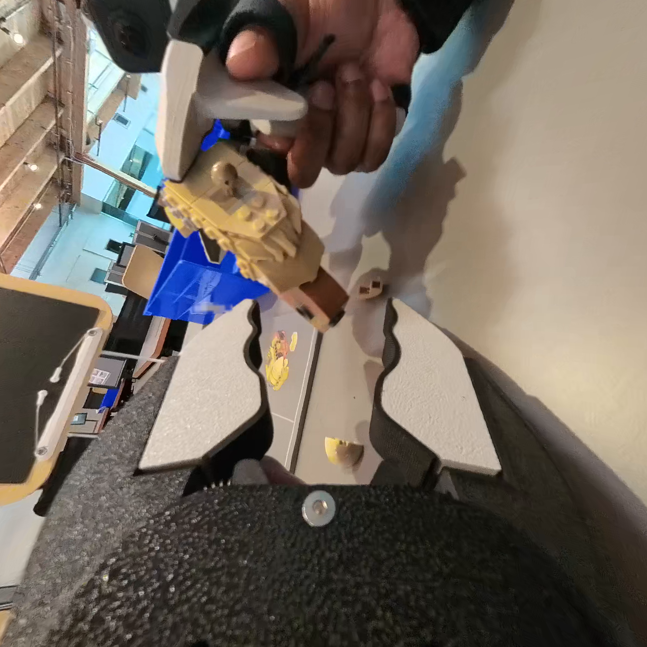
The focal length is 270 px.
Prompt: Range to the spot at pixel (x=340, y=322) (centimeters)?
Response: 21.0 cm

